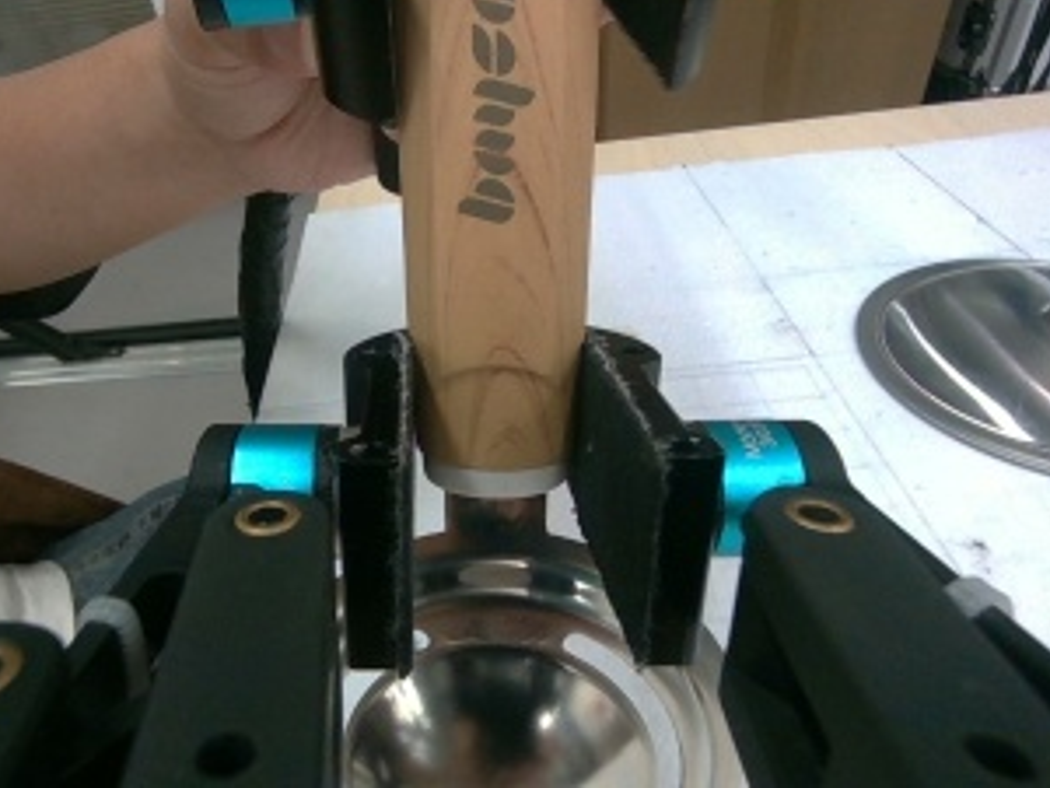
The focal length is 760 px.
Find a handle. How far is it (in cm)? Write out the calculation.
Position in the image: (495, 5)
Endpoints: (407, 222), (586, 222)
Size in pixels = 586 − 407 = 179 px
Actual size ≈ 2.2 cm
Depth = focal length × actual size ÷ size in pixels = 760 × 2.2 ÷ 179 = 9.3 cm
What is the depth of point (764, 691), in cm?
6.8
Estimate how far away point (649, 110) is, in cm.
186.8
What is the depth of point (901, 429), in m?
0.29
